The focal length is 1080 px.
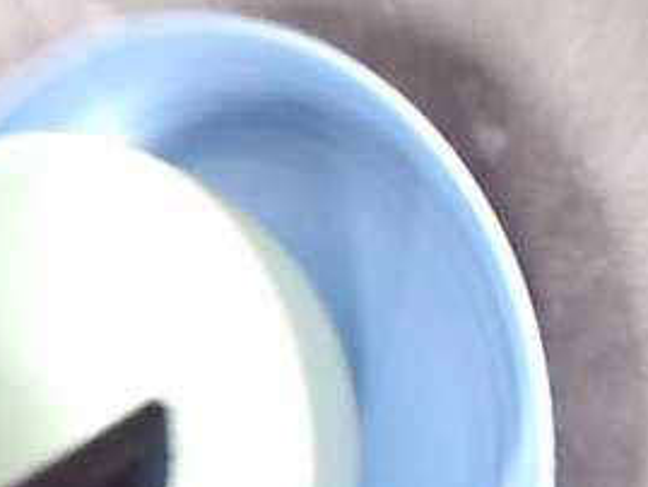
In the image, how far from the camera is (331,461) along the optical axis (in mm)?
219

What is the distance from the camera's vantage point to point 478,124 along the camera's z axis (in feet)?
0.818

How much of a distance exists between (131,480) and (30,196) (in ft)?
0.521

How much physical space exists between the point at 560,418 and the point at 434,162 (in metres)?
0.062

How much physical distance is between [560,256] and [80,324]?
13.3cm

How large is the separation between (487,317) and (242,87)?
0.288ft

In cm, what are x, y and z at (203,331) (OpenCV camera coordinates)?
(-3.1, 2.3, 28.9)

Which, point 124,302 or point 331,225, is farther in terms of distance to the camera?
point 124,302

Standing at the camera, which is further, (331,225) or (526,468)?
(331,225)

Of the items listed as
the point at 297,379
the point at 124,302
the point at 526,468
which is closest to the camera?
the point at 297,379

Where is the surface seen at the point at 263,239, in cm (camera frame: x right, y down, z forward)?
(-1.2, -0.1, 22.8)

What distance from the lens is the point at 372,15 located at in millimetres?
268

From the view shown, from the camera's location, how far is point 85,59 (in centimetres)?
28.6

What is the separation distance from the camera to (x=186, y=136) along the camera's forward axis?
0.293 m

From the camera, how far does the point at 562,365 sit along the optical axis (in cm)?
23.5

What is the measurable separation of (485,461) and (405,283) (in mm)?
43

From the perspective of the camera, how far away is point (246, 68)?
10.52 inches

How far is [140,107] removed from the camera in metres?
0.295

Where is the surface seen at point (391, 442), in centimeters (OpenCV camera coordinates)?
(1.5, 4.4, 24.6)

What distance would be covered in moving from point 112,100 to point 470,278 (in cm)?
11.7

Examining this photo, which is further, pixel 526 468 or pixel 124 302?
pixel 124 302

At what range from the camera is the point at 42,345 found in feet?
0.990

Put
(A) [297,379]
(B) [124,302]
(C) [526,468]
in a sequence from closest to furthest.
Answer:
(A) [297,379] < (C) [526,468] < (B) [124,302]
